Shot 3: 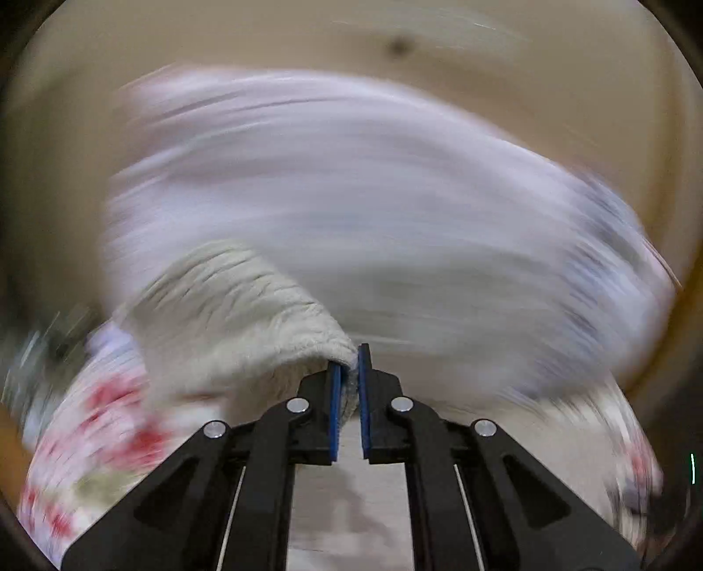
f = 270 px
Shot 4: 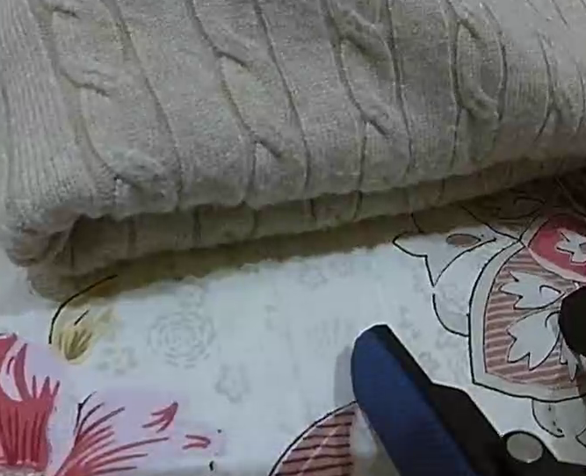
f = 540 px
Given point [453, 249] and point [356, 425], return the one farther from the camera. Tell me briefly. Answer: I'd go with point [453, 249].
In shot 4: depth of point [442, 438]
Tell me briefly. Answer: 0.086 m or so.
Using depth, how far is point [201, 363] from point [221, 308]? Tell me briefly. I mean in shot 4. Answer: Around 0.013 m.
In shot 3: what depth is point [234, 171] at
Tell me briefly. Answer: That's 0.151 m.
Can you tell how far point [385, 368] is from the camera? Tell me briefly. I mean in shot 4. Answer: Maybe 0.105 m.
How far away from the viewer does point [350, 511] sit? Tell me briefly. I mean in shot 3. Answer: Maybe 0.170 m.
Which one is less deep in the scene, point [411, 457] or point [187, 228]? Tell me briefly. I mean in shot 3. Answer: Point [411, 457] is the nearer one.
